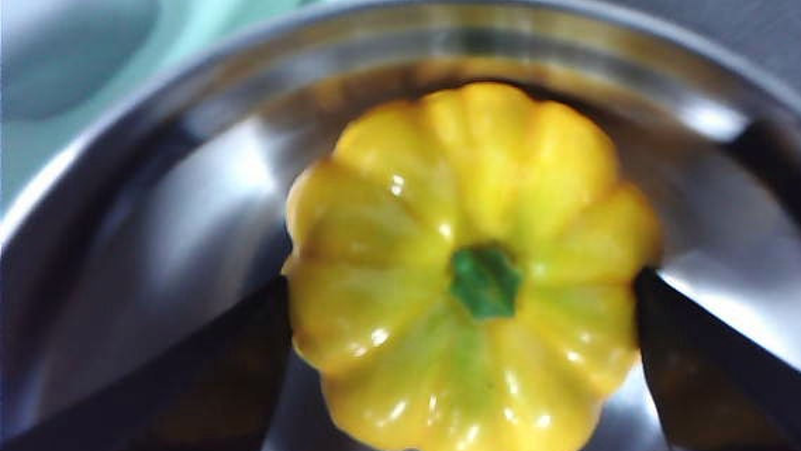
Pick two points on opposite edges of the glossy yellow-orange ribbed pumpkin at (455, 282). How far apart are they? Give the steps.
Real size ≈ 7.0 cm
Endpoints: (291, 306), (656, 253)
Apparent size = √((656 - 291)² + (306 - 253)²) = 369 px
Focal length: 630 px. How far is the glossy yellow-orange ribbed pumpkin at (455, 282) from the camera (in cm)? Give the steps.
Distance = focal length × real size / apparent size = 630 × 7.0 / 369 = 12.0 cm
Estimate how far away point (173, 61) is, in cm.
13.7
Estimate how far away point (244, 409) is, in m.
0.098
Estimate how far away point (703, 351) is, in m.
0.090
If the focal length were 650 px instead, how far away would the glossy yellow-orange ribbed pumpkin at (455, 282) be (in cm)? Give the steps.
Distance = focal length × real size / apparent size = 650 × 7.0 / 369 = 12.3 cm
